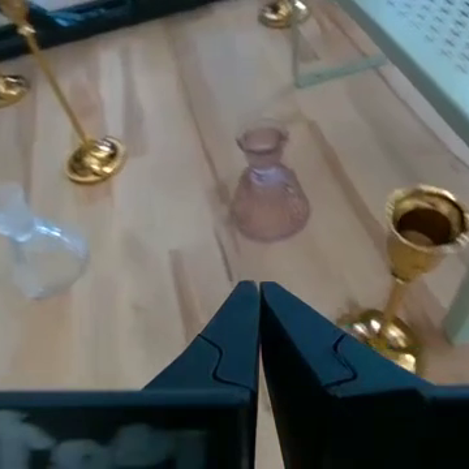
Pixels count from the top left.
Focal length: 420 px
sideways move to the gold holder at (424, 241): 7 cm to the right.
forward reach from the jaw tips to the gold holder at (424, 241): 7 cm.
